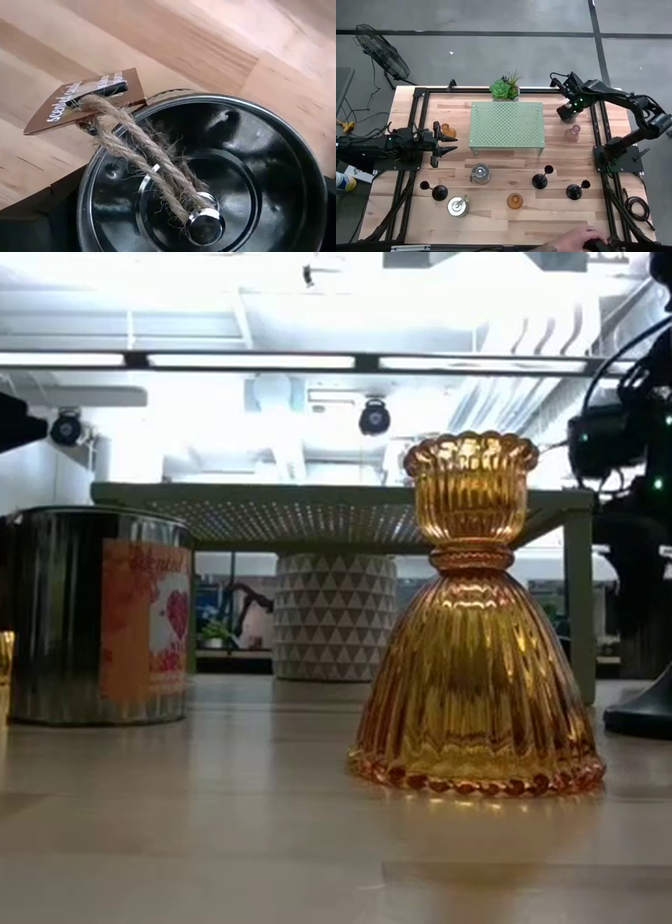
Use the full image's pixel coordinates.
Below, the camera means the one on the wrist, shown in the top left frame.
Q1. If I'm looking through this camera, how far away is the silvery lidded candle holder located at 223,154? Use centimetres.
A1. roughly 7.7 centimetres

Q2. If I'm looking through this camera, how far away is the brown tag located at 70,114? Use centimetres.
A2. roughly 8.2 centimetres

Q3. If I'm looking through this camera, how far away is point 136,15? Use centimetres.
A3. roughly 15.2 centimetres

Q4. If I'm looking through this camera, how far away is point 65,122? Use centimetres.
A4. roughly 7.9 centimetres

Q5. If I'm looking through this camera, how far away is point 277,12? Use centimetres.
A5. roughly 15.4 centimetres

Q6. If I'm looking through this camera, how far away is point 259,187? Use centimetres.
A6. roughly 7.8 centimetres

